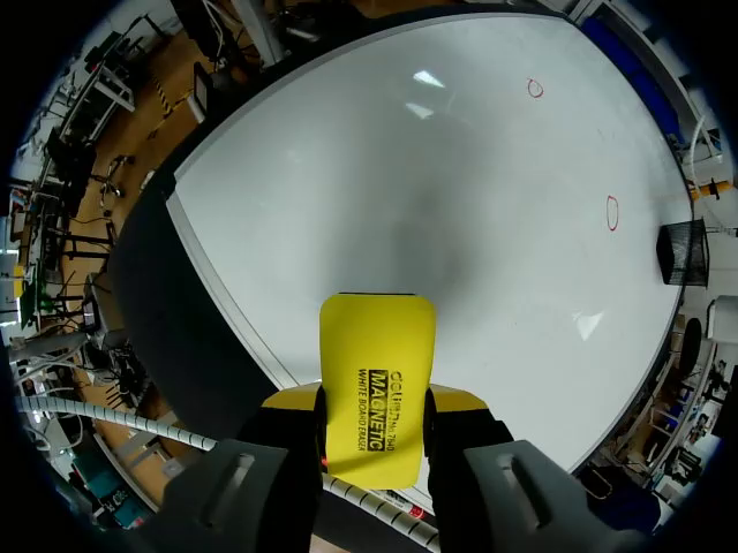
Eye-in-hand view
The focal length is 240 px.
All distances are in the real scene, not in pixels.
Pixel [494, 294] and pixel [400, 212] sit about 0.092 m from each other.
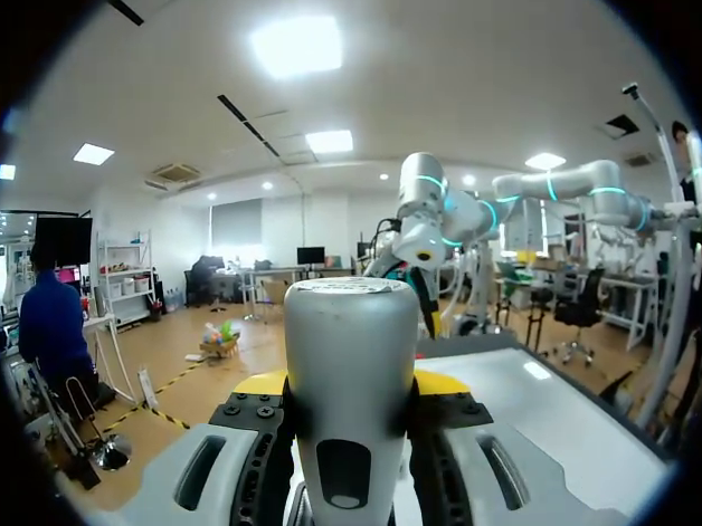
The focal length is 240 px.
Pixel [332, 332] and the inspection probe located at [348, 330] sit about 0.005 m from each other.
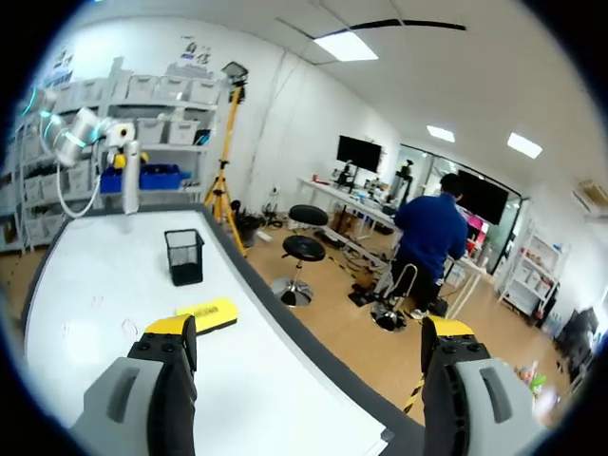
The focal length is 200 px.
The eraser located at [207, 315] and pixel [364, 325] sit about 1.454 m from each other.
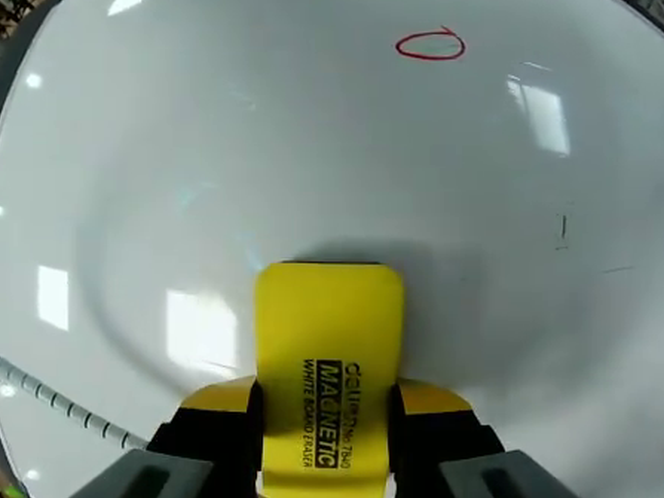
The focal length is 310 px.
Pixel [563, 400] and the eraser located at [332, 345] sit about 0.133 m from each other.
